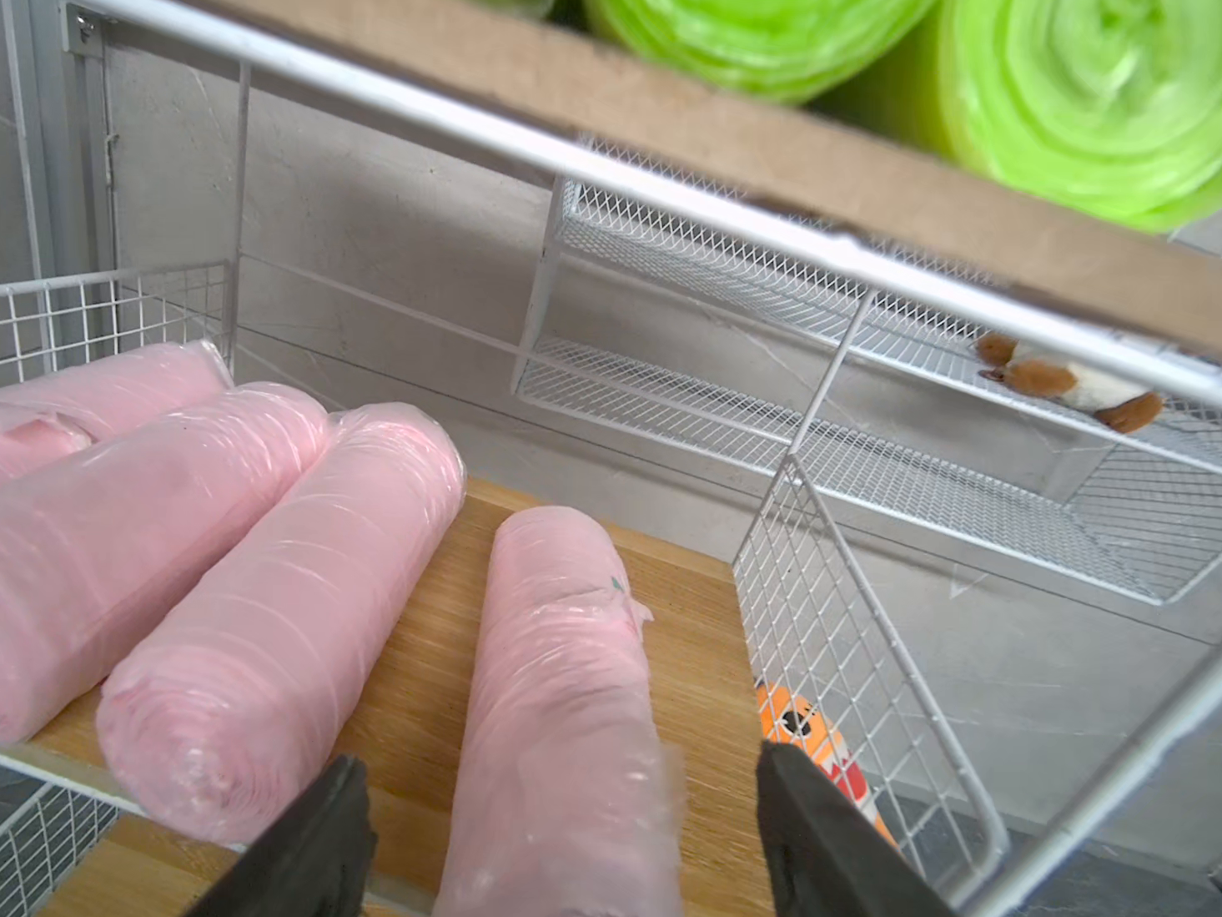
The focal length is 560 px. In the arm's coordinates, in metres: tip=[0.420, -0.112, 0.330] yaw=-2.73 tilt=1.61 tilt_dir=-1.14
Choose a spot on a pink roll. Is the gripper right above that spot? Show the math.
Pink roll: at (560, 676)
Spot straight below the gripper: (541, 844)
Error right in the picture: about 0.003 m
Error up in the picture: about 0.040 m
Picture right, in the arm's axes = (cos(yaw), sin(yaw)) = (cos(-2.73), sin(-2.73)) = (-0.916, -0.400)
Picture up, in the arm's axes = (-sin(yaw), cos(yaw)) = (0.400, -0.916)
Move = error right * picture right + error up * picture up = 0.003 * (-0.916, -0.400) + 0.040 * (0.400, -0.916) = (0.013, -0.038) m
Goal = tip + move = (0.420, -0.112) + (0.013, -0.038) = (0.433, -0.150) m
Length of the move = sqrt(0.013^2 + (-0.038)^2) = 0.040 m
Lined up (within 0.02 m)? 0.040 >= 0.02, so no
